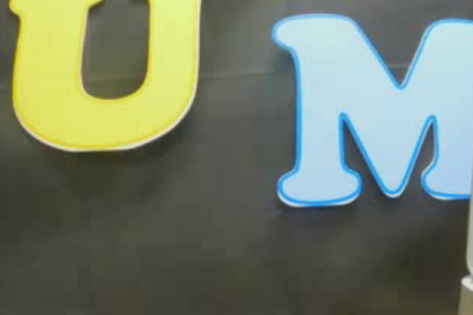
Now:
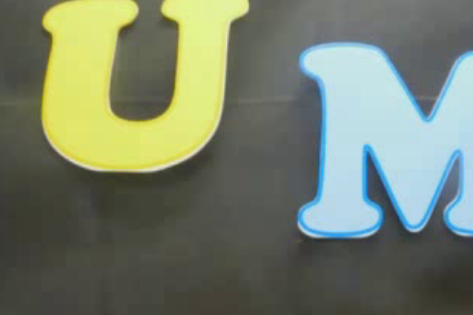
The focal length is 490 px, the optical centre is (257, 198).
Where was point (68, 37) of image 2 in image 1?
[36, 19]
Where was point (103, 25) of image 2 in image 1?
[72, 5]
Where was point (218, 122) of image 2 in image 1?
[193, 96]
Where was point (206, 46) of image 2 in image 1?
[178, 22]
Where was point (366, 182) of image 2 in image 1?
[343, 149]
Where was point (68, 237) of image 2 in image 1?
[46, 220]
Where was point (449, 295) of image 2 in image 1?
[433, 258]
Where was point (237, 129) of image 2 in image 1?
[212, 103]
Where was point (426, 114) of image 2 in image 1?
[399, 81]
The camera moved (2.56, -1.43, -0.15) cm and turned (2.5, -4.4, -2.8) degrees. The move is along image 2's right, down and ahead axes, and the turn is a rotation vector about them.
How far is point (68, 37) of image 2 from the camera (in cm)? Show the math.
Same point in image 1: (36, 19)
Lens distortion: too large to triangulate
Depth by eye ≈ 74.6 cm
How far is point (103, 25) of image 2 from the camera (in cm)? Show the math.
Same point in image 1: (72, 5)
Lens distortion: too large to triangulate
Depth by eye ≈ 74.7 cm
